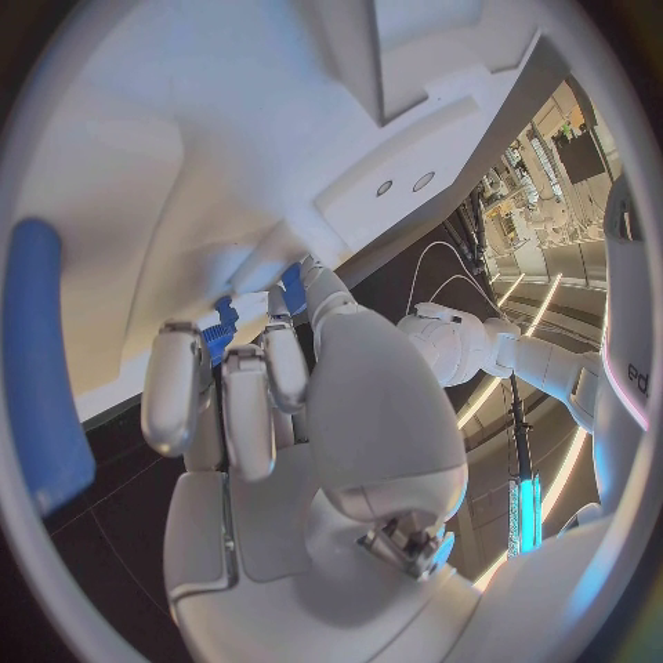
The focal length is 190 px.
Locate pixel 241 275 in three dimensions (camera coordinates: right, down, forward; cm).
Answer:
(-5.3, -2.8, 10.7)

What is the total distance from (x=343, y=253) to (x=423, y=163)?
0.12 m

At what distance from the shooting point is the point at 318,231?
12.5 cm

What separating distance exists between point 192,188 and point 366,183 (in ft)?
0.28

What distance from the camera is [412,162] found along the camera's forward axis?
90mm

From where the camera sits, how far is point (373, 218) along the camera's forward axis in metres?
0.15

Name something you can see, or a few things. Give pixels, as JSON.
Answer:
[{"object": "long blue bar", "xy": [46, 362]}]

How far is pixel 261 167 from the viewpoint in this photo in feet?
0.18

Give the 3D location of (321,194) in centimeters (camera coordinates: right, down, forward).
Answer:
(-0.2, -5.9, 9.0)

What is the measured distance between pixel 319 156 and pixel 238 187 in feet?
0.12

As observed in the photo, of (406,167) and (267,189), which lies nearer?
(267,189)

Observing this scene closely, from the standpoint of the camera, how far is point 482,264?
0.52 meters

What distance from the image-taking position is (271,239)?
9.7 cm

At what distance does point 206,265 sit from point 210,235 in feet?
0.06

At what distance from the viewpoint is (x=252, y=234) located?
0.09 m

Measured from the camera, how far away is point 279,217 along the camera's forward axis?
88mm

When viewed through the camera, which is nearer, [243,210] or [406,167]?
[243,210]

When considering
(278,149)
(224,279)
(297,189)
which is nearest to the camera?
(278,149)
